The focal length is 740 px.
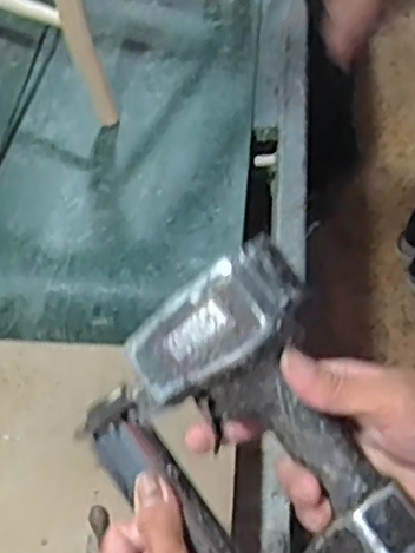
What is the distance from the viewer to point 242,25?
1.47 meters

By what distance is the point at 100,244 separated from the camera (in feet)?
3.64

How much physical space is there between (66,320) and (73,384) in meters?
0.24

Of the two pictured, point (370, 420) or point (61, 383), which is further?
point (61, 383)

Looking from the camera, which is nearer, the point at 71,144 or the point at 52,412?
the point at 52,412

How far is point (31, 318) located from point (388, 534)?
0.79m

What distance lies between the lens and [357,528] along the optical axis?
38.8 centimetres

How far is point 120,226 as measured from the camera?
3.696ft

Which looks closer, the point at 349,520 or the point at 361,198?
the point at 349,520

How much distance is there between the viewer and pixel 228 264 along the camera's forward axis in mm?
418

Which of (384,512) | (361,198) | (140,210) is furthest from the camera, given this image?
(361,198)

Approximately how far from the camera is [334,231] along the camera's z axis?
1987 millimetres

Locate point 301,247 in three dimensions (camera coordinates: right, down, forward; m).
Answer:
(0.137, -0.040, 1.111)

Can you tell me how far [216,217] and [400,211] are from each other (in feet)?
3.48

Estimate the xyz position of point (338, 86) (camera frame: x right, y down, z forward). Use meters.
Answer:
(0.317, -0.449, 1.891)

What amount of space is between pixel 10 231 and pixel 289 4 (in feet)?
2.44

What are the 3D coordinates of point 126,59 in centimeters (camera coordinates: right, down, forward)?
(-14.4, -37.8, 139.1)

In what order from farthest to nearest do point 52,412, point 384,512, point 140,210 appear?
1. point 140,210
2. point 52,412
3. point 384,512

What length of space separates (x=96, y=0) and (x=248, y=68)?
1.068ft

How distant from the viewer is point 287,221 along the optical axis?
1140 mm

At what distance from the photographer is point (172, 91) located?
1.33 meters

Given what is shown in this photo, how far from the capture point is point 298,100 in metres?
1.32

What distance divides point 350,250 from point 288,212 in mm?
883
